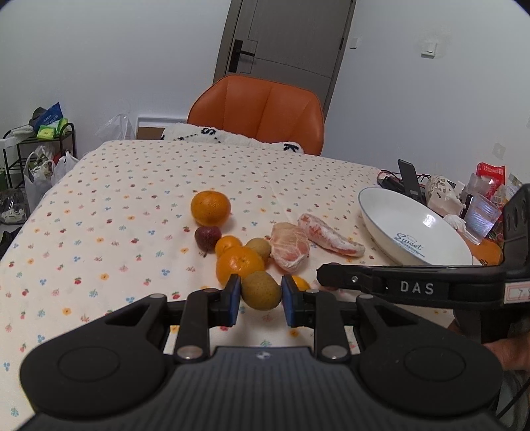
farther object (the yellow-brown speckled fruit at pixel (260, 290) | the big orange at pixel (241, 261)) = the big orange
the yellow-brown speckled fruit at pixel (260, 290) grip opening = 22 mm
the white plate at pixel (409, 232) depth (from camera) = 351 mm
